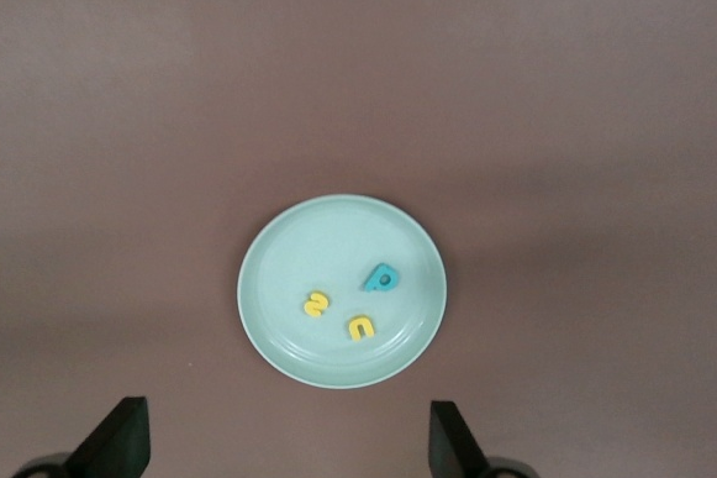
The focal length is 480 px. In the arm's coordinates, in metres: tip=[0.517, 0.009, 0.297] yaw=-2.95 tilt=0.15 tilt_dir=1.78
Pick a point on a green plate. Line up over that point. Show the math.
Green plate: at (323, 246)
Going straight down, the gripper lands at: (309, 218)
Error right in the image ≈ 0.013 m
Error up in the image ≈ -0.028 m
Image right, in the arm's axes = (cos(yaw), sin(yaw)) = (cos(-2.95), sin(-2.95)) = (-0.982, -0.190)
Image up, in the arm's axes = (-sin(yaw), cos(yaw)) = (0.190, -0.982)
Move = error right * image right + error up * image up = 0.013 * (-0.982, -0.190) + (-0.028) * (0.190, -0.982) = (-0.018, 0.025) m
Target = tip + move = (0.517, 0.009) + (-0.018, 0.025) = (0.499, 0.034) m
Length of the move = sqrt((-0.018)^2 + 0.025^2) = 0.031 m
Lined up to begin with (within 0.02 m)? 0.031 >= 0.02, so no
